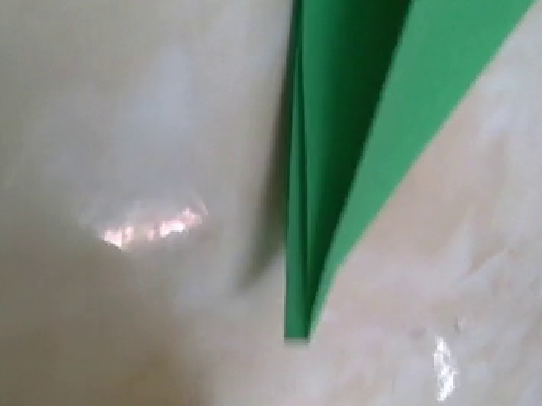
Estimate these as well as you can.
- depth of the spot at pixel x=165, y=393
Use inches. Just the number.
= 3.4
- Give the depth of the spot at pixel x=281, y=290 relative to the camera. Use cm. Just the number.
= 9.6
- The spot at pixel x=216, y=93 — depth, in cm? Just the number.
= 7.6
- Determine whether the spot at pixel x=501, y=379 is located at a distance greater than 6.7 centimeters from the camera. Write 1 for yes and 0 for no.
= 1
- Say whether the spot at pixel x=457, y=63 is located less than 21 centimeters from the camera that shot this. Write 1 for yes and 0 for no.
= 1
